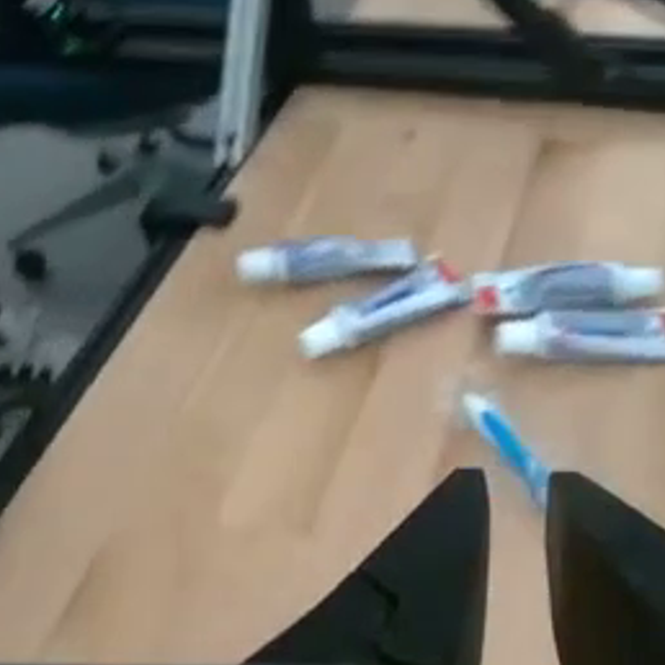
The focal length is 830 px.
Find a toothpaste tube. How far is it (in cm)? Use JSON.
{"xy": [426, 289], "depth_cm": 43.8}
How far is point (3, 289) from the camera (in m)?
1.654
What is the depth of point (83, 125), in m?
1.362
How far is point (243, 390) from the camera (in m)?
0.419
